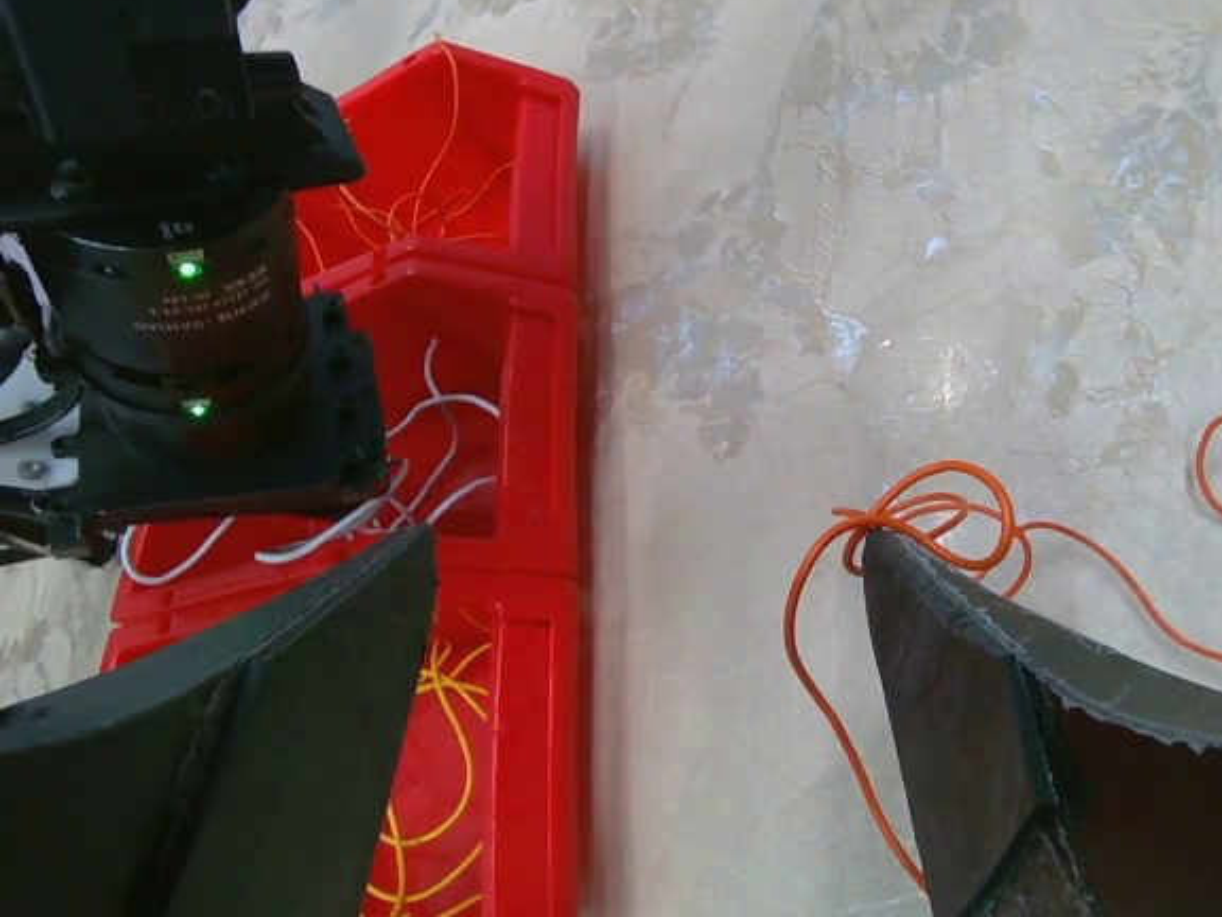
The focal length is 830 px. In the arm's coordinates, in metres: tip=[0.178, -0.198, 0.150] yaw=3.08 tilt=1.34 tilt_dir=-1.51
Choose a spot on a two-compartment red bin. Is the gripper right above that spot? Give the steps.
Two-compartment red bin: pixel (450, 249)
Going straight down, the gripper lands at: (877, 668)
Offset right in the picture ≈ -0.130 m
Offset up in the picture ≈ 0.158 m
Picture right, in the arm's axes = (cos(yaw), sin(yaw)) = (cos(3.08), sin(3.08)) = (-0.998, 0.062)
Picture up, in the arm's axes = (-sin(yaw), cos(yaw)) = (-0.062, -0.998)
Move = offset right × picture right + offset up × picture up = -0.130 × (-0.998, 0.062) + 0.158 × (-0.062, -0.998) = (0.120, -0.166) m
New position = tip + move = (0.178, -0.198) + (0.120, -0.166) = (0.298, -0.364) m
Distance to move = √(0.120² + (-0.166)²) = 0.205 m
Lined up (within 0.02 m)? 0.205 ≥ 0.02, so no
